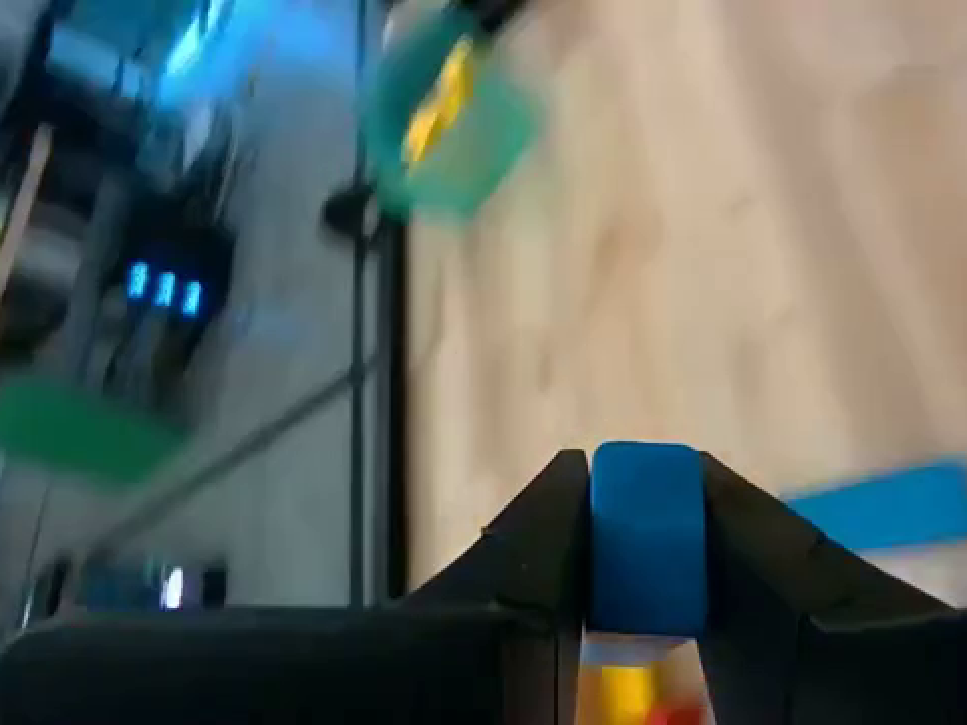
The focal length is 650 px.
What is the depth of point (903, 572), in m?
0.26
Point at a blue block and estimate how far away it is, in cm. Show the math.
Location: (907, 506)
Opposite edges: (880, 476), (896, 547)
Size in the image = √((896 − 880)² + (547 − 476)²) = 73 px
Actual size ≈ 2.8 cm
Depth = focal length × actual size ÷ size in the image = 650 × 2.8 ÷ 73 = 24.9 cm
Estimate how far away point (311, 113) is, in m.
3.32
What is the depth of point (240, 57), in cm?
442.7
